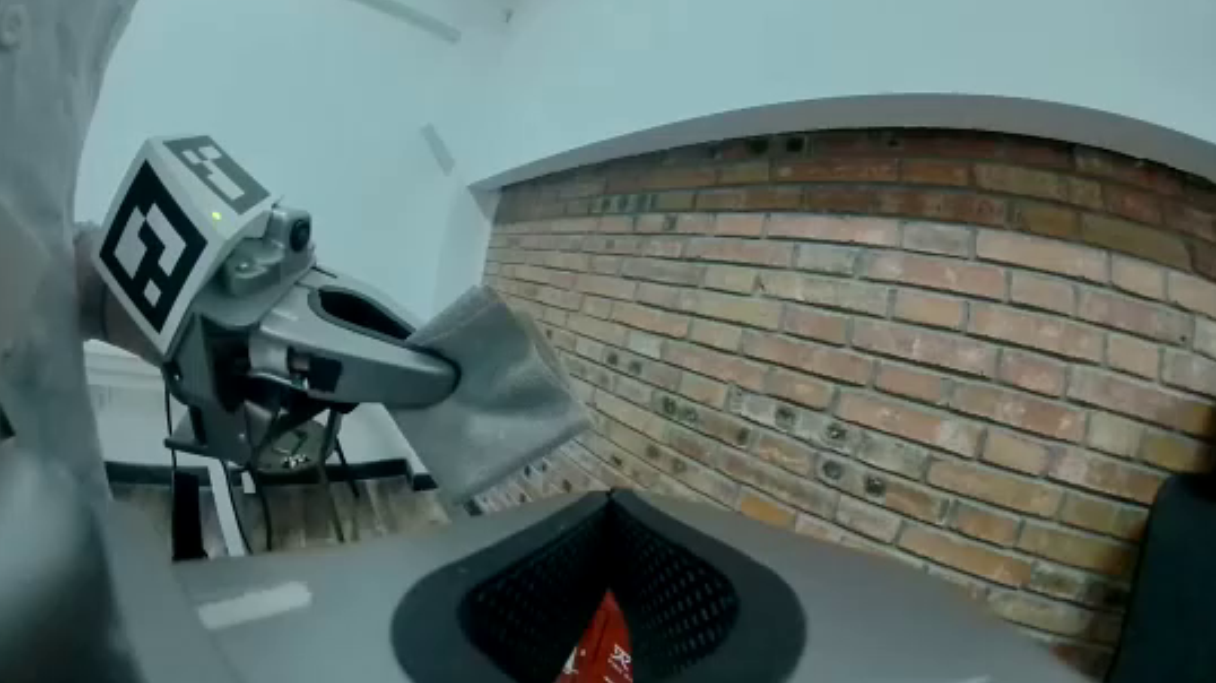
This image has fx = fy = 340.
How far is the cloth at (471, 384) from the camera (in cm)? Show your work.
Actual span ~ 9.7 cm
Endpoints: (430, 322), (526, 465)
Span in pixels = sqrt((526 - 430)**2 + (465 - 322)**2) = 172 px
Depth = focal length * actual span / span in pixels = 340 * 9.7 / 172 = 19.2 cm
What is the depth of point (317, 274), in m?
0.16
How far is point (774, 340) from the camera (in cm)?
59.8
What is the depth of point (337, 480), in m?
1.24
